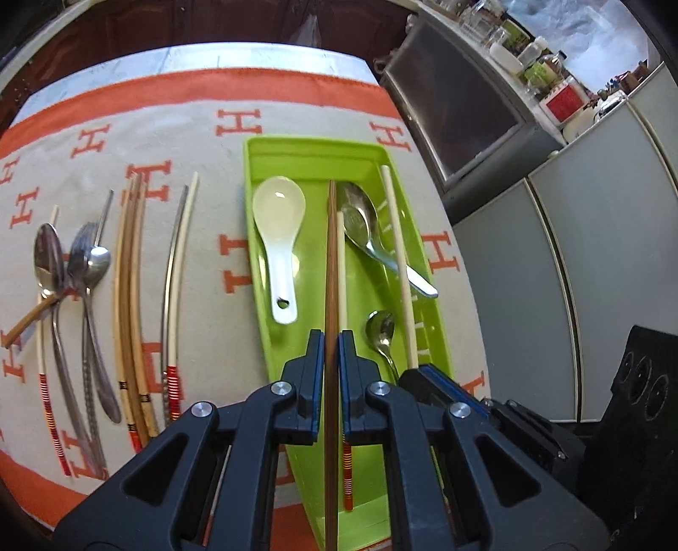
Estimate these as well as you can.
In this picture, how far from the camera is the white ceramic spoon @ 280,221 in cm? Roughly is fine.
19 cm
Give the depth of the spot at 348,228 relative to the camera. (Unit: cm) Roughly is fine.
21 cm
Is the distance from the camera to the cream chopstick @ 178,263 smaller than the distance from the camera to the orange-and-cream H-patterned cloth @ 212,140? (yes/no)
Yes
The green tray @ 314,142 is further than the spot at 166,341 by how much in cm? Roughly is fine.
4 cm
Compute the depth of the small metal spoon @ 382,331 in camera coordinates. (Unit: cm) Roughly is fine.
18 cm
